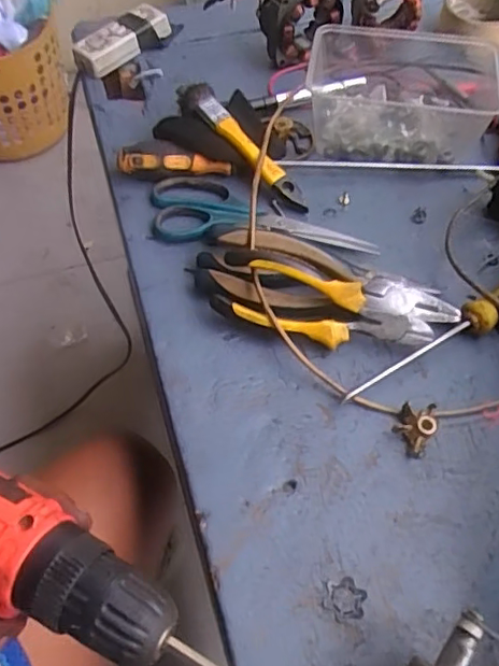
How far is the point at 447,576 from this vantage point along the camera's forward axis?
372mm

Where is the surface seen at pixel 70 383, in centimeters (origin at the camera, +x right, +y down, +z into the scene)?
(-35.4, 10.0, 120.8)

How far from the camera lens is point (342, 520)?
392mm

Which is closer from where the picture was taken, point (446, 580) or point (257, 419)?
point (446, 580)

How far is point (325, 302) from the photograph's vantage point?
0.468 meters

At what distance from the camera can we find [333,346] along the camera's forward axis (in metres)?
0.457

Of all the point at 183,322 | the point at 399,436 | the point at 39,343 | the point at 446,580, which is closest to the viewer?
the point at 446,580

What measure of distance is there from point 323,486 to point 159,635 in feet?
0.524

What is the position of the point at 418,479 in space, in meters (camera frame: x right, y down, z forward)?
(0.112, 0.097, 0.408)

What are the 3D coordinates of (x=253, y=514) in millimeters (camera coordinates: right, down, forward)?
(2, 117, 394)

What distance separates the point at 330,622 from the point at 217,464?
11.9cm

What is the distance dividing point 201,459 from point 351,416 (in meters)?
0.109

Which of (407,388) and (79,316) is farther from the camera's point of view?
(79,316)

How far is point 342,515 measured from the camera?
1.294ft

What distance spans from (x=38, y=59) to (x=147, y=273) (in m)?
1.206

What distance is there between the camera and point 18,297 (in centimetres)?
140.3

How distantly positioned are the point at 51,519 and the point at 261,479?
0.496ft

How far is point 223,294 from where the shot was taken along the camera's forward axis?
1.547 ft

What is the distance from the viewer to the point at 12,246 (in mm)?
1511

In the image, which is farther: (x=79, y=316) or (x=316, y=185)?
(x=79, y=316)

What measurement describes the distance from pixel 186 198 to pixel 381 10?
319mm

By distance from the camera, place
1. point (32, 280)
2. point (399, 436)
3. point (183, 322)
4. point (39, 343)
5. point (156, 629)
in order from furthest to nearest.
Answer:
point (32, 280), point (39, 343), point (183, 322), point (399, 436), point (156, 629)

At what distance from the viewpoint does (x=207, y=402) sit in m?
0.443
